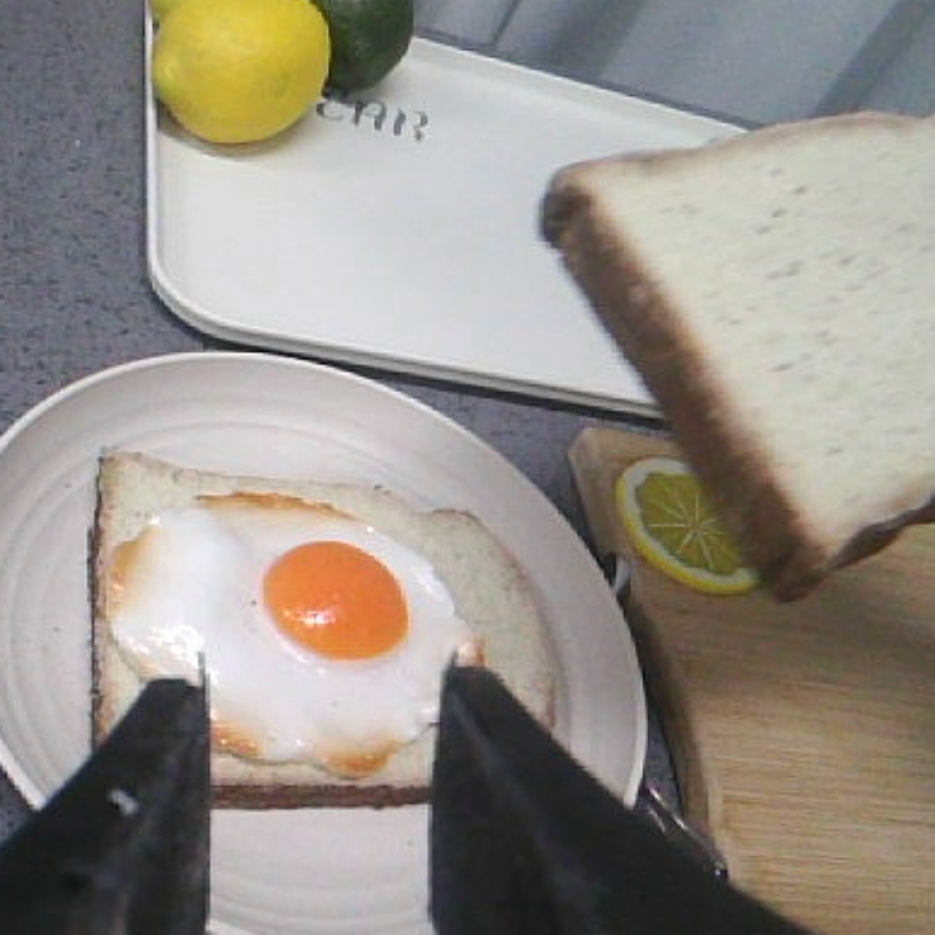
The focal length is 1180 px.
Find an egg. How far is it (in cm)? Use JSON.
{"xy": [320, 629], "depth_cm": 31.8}
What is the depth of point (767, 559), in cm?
24.3
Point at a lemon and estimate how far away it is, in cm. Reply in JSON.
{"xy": [680, 532], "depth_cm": 40.4}
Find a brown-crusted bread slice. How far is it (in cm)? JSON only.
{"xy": [839, 303], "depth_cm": 25.5}
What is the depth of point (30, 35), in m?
0.526
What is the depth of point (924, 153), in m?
0.281
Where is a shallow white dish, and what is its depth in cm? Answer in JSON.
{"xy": [312, 883], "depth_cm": 29.5}
